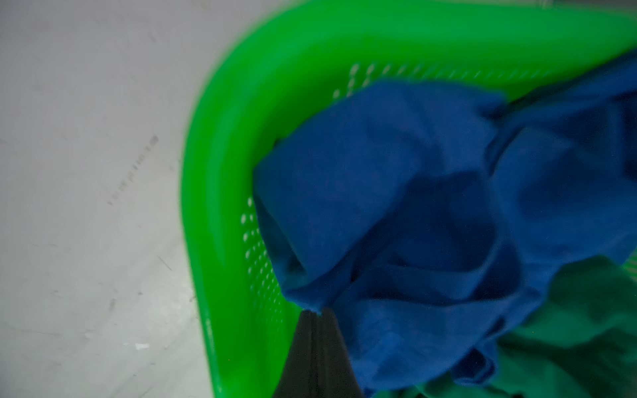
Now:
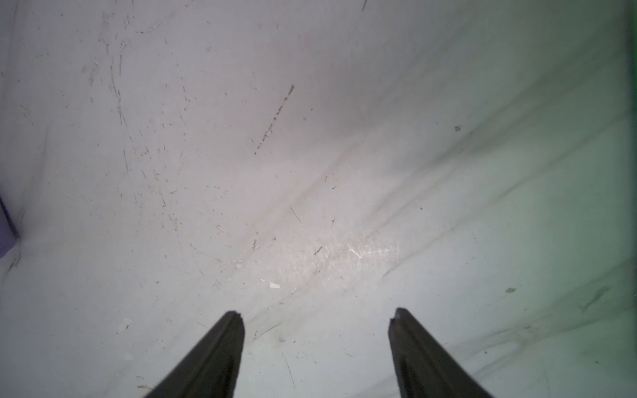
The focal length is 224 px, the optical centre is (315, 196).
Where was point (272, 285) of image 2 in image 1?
[139, 346]
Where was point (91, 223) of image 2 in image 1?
out of view
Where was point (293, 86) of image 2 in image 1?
[155, 138]
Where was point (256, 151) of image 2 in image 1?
[111, 202]
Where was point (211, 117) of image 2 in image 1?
[43, 163]
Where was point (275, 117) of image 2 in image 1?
[134, 167]
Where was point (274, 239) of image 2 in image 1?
[139, 294]
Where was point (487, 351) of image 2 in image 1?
hidden
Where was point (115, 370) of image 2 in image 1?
out of view
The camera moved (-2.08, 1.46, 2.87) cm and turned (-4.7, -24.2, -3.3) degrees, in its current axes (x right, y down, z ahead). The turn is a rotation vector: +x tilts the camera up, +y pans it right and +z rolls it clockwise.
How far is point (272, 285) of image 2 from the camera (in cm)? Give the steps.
Same point in image 1: (139, 346)
Lens distortion: small, but non-square pixels can throw off triangulation
Estimated depth: about 20.1 cm
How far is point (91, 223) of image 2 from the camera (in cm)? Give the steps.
Same point in image 1: out of view, so can't triangulate
Estimated depth: about 22.9 cm
